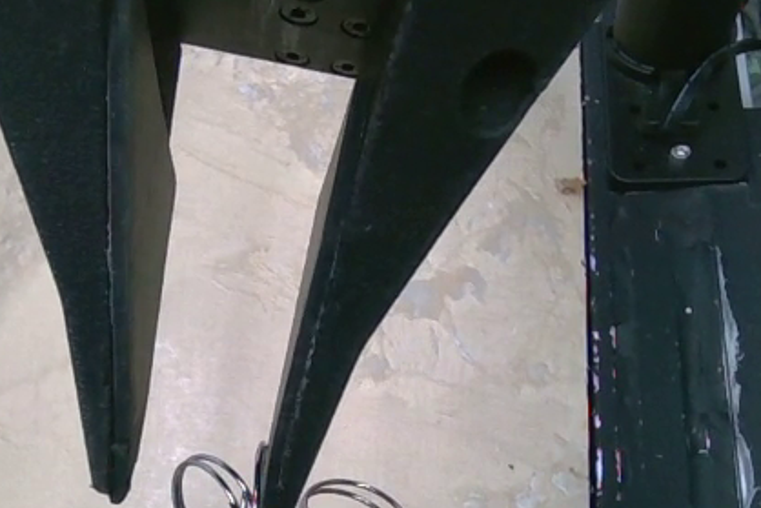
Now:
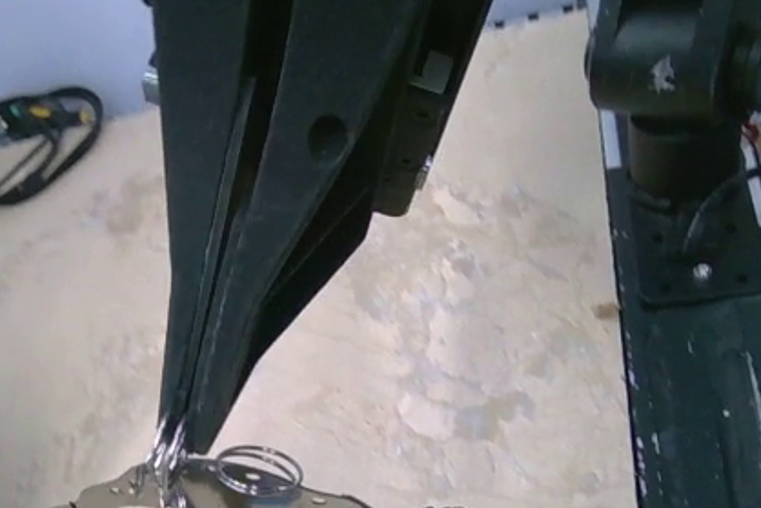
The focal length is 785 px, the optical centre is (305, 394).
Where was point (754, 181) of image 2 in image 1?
[741, 56]
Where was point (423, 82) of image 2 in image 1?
moved
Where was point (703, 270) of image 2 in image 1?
[681, 151]
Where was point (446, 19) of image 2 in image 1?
moved
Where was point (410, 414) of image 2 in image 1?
hidden
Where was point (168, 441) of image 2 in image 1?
moved
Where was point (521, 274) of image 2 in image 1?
hidden
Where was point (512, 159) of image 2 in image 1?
out of view
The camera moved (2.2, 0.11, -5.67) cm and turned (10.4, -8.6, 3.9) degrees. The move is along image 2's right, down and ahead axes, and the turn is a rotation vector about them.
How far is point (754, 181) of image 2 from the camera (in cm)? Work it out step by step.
Same point in image 1: (741, 56)
Lens distortion: small
With the camera's turn undone = (741, 56) rotated by (-10.4, 8.6, -3.9) degrees = (853, 158)
Parallax in x = 853 - 754 = 99 px
Pixels from centre = 853 - 305 = 548 px
Depth = (focal length * move right - pixels from centre * move ahead) / parallax = (785 * 2.2 - 548 * (-5.67)) / 99 = (1727 - (-3107.16)) / 99 = 4834.16 / 99 = 48.8 cm
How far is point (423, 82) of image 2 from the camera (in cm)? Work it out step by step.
Same point in image 1: it moved, so can't triangulate
Depth by eye ~ 16.8 cm
